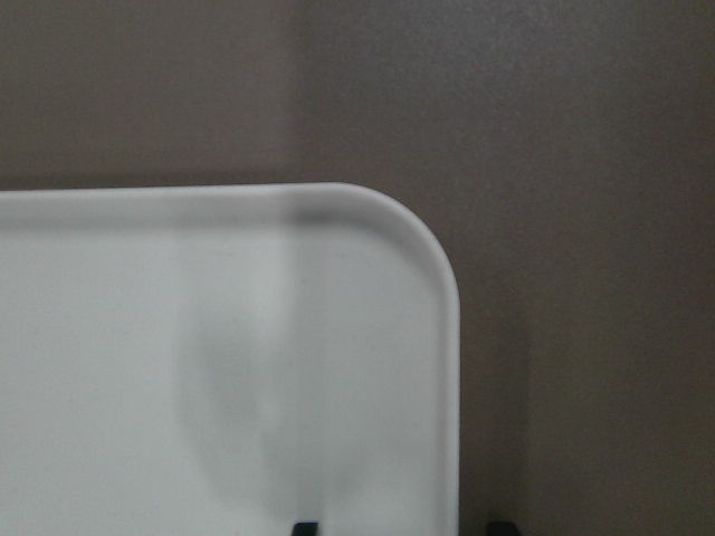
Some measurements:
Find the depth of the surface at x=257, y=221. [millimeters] 150
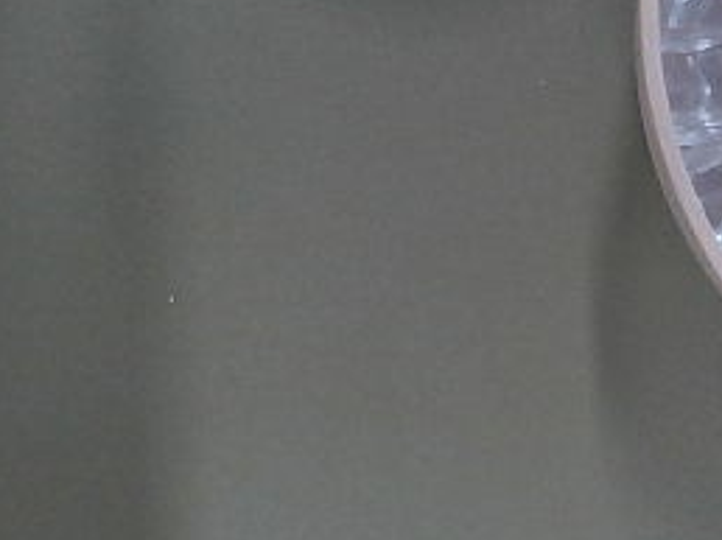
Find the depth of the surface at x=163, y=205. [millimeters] 346
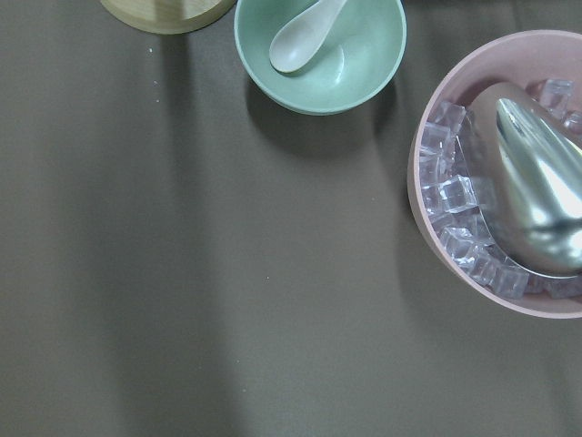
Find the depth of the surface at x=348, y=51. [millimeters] 377
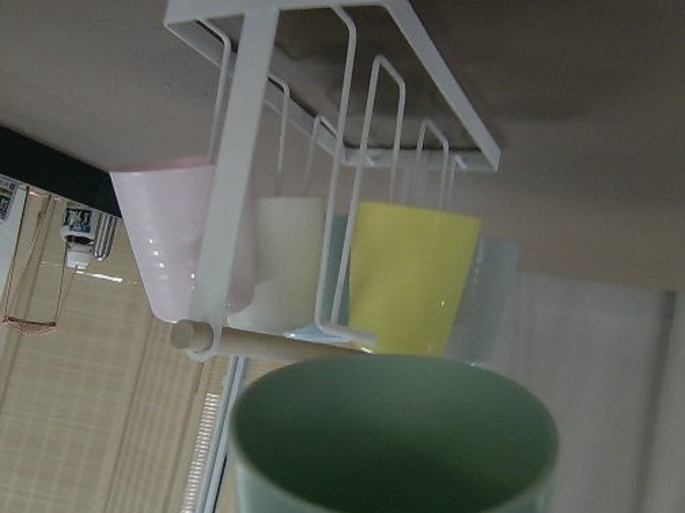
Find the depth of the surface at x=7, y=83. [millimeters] 521
